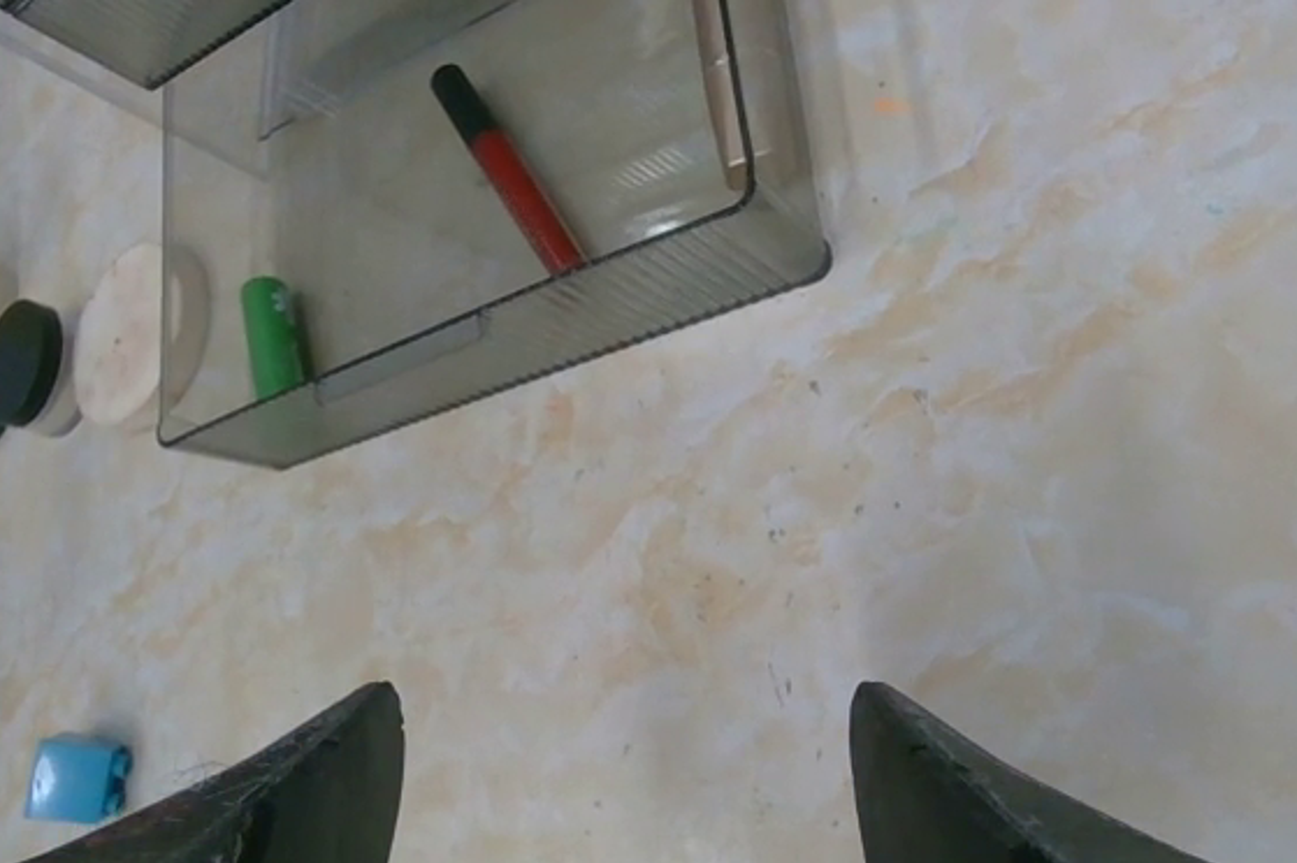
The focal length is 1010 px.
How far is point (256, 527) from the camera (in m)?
0.399
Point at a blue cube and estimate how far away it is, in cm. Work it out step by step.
Position in the image: (82, 766)
Edges: (73, 822), (85, 737)
Span in the image = sqrt((85 - 73)^2 + (822 - 737)^2) = 86 px
Physical span ≈ 3.5 cm
Depth = focal length * physical span / span in the image = 1010 * 3.5 / 86 = 41.1 cm
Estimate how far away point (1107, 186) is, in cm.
23.7
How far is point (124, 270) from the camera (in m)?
0.462
